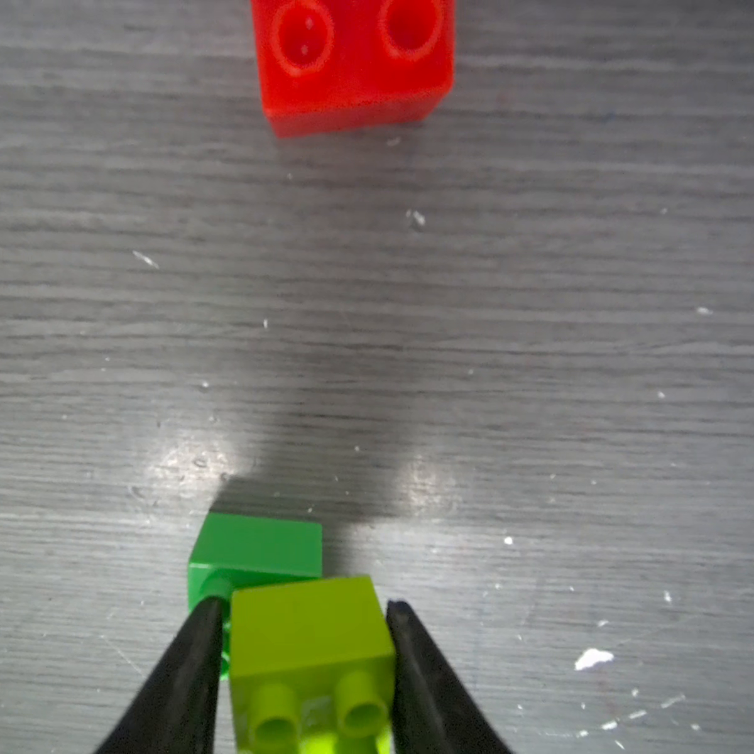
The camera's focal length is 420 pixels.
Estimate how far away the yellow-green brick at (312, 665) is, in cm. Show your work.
Physical span ≈ 3.0 cm
Opposite edges: (230, 668), (394, 663)
Span in the image = √((394 − 230)² + (668 − 663)²) = 164 px
Distance = focal length × physical span / span in the image = 420 × 3.0 / 164 = 7.7 cm
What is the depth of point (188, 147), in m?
0.089
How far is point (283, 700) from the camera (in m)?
0.074
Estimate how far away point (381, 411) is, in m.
0.105
